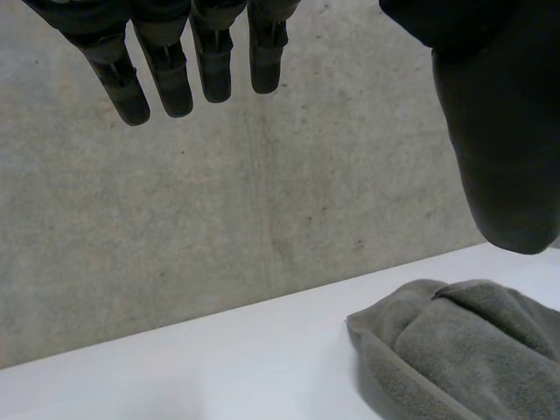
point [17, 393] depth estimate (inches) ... 19.5
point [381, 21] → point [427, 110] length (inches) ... 8.8
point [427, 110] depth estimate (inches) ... 31.4
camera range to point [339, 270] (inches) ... 30.3
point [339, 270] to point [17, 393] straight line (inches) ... 23.5
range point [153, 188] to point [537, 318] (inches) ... 23.6
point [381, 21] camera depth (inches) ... 28.9
